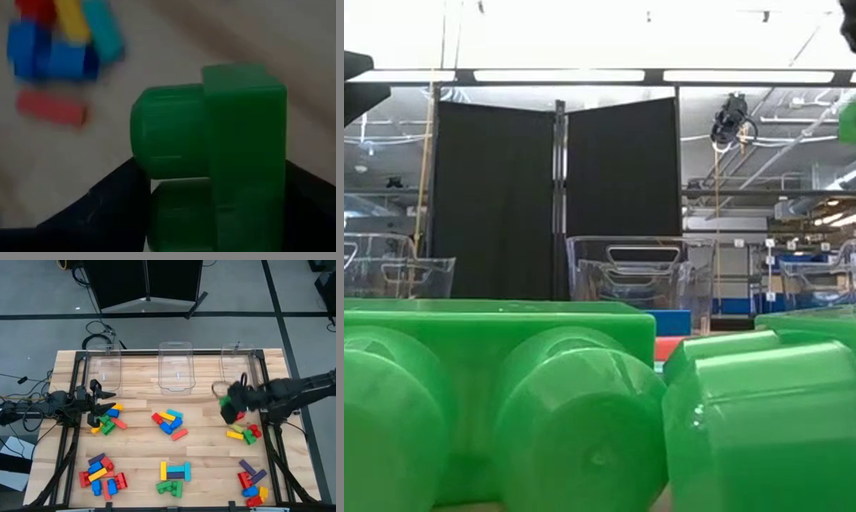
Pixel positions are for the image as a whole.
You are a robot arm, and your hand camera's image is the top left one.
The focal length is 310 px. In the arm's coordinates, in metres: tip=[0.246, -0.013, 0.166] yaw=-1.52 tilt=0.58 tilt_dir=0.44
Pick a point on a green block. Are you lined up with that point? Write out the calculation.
Green block: at (236, 167)
Going straight down, the gripper lands at: (206, 163)
Error right in the image ~ 0.012 m
Error up in the image ~ -0.001 m
Image right, in the arm's axes = (cos(yaw), sin(yaw)) = (cos(-1.52), sin(-1.52)) = (0.051, -0.999)
Image up, in the arm's axes = (-sin(yaw), cos(yaw)) = (0.999, 0.051)
Move = error right * image right + error up * image up = 0.012 * (0.051, -0.999) + (-0.001) * (0.999, 0.051) = (0.000, -0.012) m
New position = tip + move = (0.246, -0.013) + (0.000, -0.012) = (0.246, -0.025) m
Length of the move = sqrt(0.000**2 + (-0.012)**2) = 0.012 m
Lined up (within 0.02 m)? 0.012 < 0.02, so yes
